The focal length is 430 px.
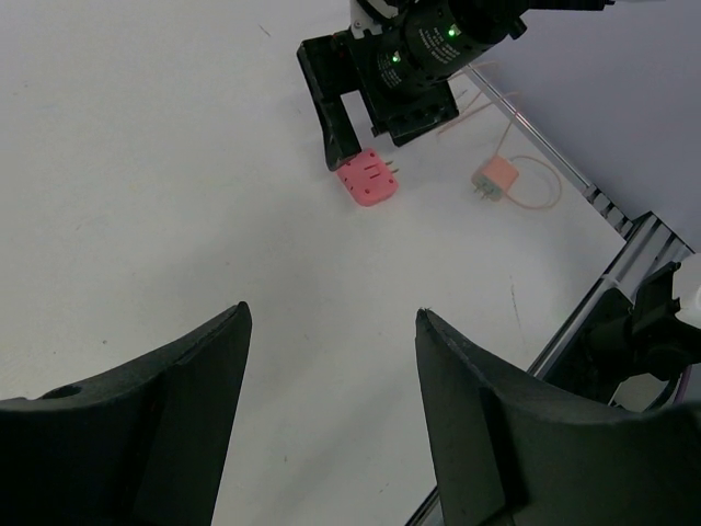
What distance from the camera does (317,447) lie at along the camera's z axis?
1.218 ft

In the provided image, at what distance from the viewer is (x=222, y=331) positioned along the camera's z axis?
0.12 meters

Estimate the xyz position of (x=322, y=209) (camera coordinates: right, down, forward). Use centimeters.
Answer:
(-2.9, -6.2, 47.3)

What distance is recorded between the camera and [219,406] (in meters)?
0.12

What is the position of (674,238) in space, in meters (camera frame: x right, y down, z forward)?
(0.496, -0.042, 0.646)

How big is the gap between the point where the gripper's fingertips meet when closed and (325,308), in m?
0.28

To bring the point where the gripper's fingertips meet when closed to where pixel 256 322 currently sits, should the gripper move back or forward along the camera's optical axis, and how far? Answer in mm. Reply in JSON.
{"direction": "forward", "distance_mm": 250}

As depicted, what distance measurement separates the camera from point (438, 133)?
0.58m

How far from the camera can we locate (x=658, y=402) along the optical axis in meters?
0.49

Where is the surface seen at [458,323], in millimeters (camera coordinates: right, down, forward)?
(119, 63, 467)

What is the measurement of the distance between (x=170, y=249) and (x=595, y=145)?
624mm

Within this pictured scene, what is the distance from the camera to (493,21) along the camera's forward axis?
0.26 m

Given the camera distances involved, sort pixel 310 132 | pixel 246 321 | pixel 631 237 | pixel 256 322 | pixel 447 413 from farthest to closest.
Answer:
pixel 631 237
pixel 310 132
pixel 256 322
pixel 246 321
pixel 447 413

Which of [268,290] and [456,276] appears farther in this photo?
[456,276]

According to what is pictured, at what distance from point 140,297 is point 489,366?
13.98 inches

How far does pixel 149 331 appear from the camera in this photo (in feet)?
1.21

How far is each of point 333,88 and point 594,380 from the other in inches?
16.39

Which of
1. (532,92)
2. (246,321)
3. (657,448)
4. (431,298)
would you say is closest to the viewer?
(657,448)

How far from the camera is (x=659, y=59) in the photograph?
540 millimetres

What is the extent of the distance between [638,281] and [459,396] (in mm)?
621

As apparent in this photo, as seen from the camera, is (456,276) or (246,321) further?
(456,276)

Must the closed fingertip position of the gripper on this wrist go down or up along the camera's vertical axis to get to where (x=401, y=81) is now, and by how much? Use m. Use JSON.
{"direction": "up", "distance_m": 0.162}

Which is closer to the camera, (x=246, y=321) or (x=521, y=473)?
(x=521, y=473)

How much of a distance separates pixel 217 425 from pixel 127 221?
343 millimetres

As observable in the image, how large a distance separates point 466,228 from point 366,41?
10.12 inches

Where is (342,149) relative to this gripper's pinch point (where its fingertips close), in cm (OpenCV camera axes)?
(0.0, -11.8, 22.2)

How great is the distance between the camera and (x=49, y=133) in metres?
0.41
